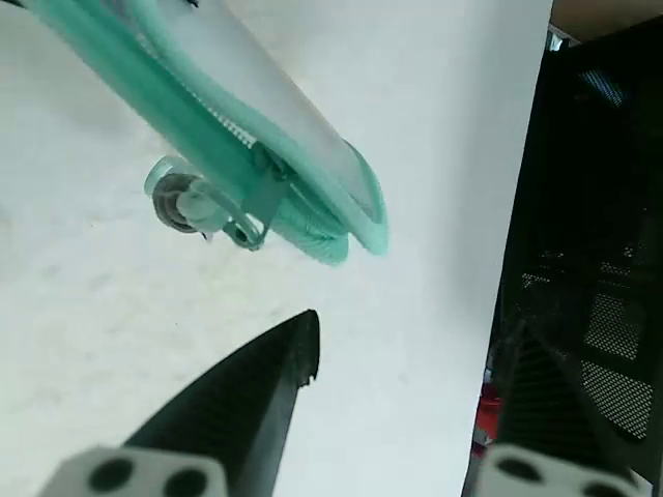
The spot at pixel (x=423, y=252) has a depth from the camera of 18.9 inches.
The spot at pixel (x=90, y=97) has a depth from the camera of 10.3 inches.
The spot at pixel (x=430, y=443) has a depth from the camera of 22.4 inches.
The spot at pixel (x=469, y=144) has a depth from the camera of 19.4 inches.
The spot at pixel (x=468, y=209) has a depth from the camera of 20.3 inches.
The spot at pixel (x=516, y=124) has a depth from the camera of 21.3 inches.
